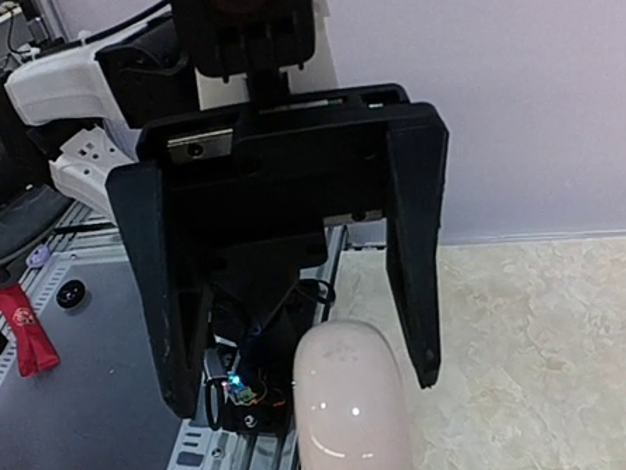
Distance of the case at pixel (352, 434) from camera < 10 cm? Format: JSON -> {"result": true}
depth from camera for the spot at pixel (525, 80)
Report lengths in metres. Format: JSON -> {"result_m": 0.463}
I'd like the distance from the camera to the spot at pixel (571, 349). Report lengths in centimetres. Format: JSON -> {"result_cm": 41.3}
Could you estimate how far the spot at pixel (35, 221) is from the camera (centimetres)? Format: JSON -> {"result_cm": 170.4}
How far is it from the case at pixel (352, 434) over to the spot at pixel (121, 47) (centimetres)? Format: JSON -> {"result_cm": 26.1}
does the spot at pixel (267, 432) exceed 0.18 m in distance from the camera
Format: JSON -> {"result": true}
